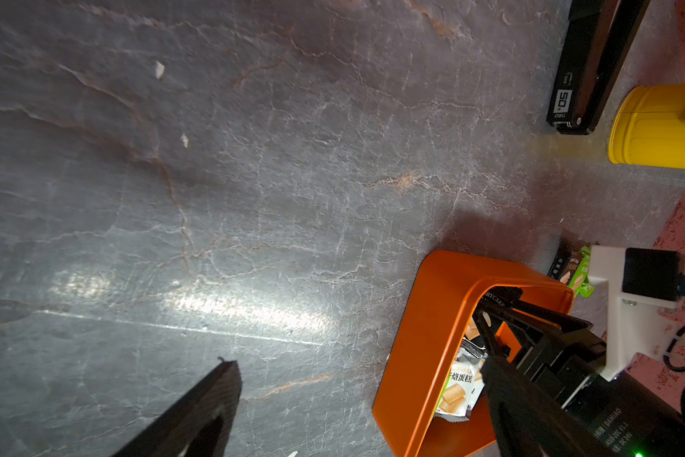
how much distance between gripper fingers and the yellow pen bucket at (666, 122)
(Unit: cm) around 42 cm
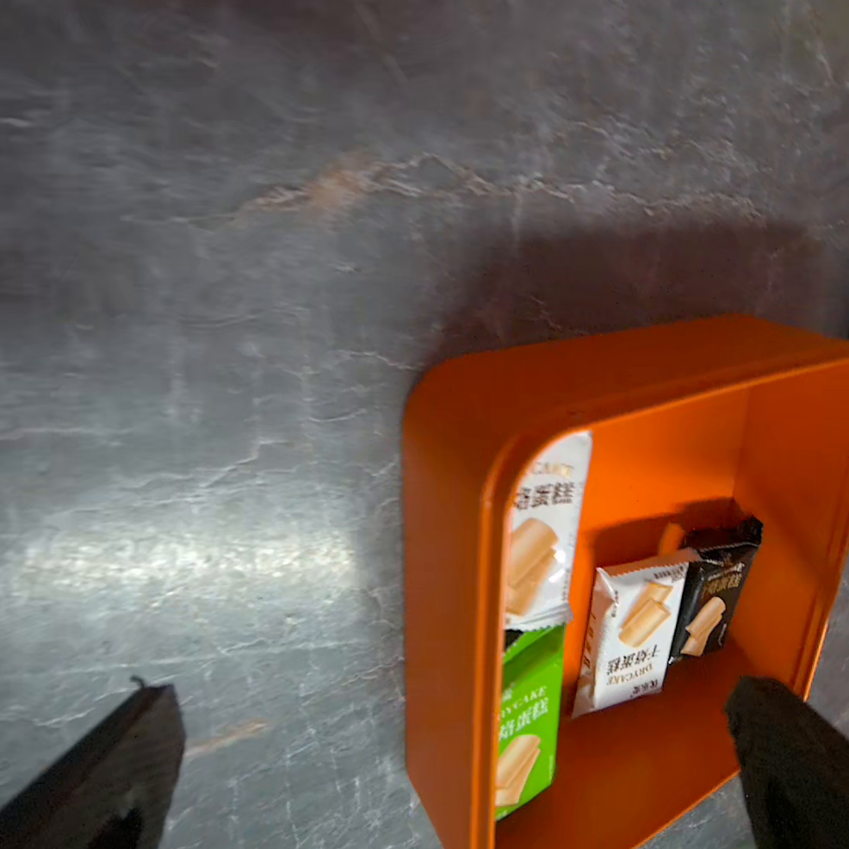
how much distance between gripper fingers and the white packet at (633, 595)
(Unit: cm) around 18 cm
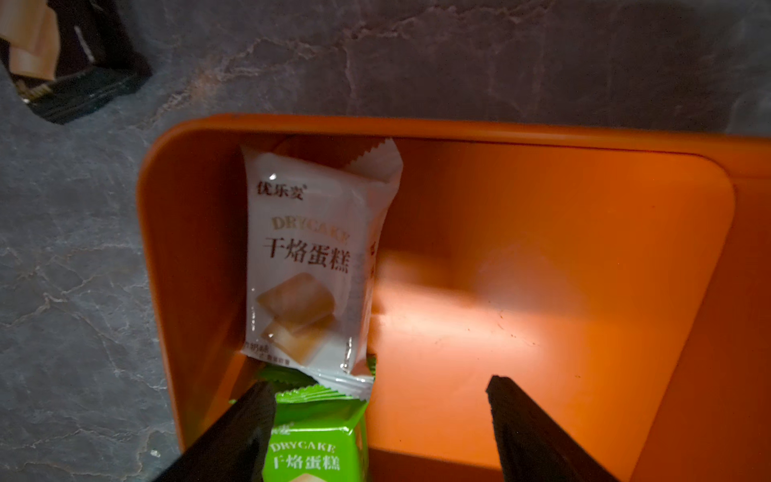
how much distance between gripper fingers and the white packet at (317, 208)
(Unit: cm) around 6 cm
